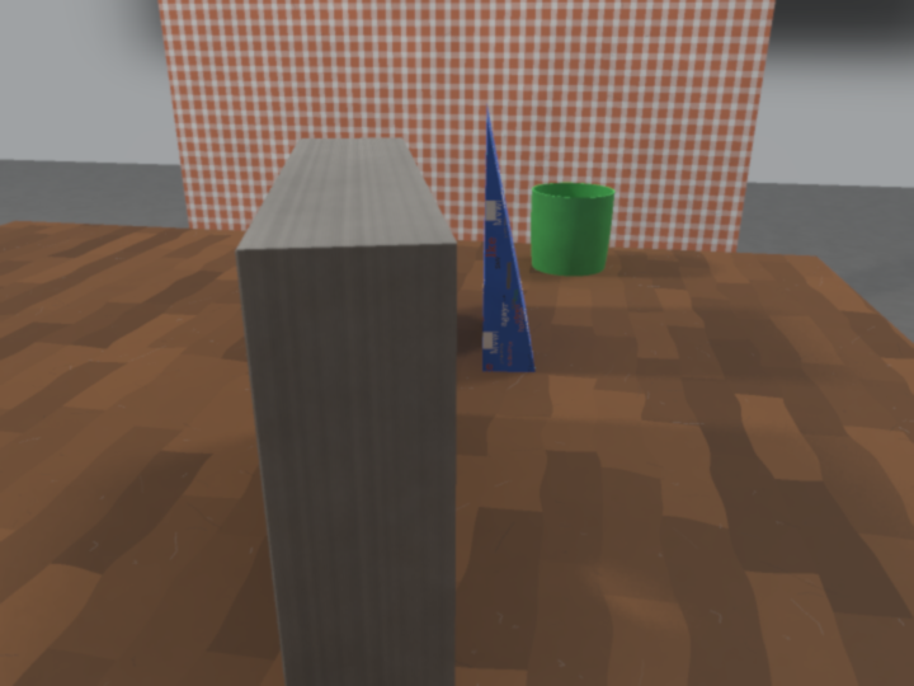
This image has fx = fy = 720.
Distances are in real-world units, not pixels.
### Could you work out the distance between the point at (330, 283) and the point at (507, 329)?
0.22 m

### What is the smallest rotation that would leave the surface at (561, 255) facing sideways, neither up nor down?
5°

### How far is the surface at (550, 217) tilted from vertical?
1°

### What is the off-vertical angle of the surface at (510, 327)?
0°

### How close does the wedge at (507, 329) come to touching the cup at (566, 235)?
0.07 m

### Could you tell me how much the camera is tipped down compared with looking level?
22°

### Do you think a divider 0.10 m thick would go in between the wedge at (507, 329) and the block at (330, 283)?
No

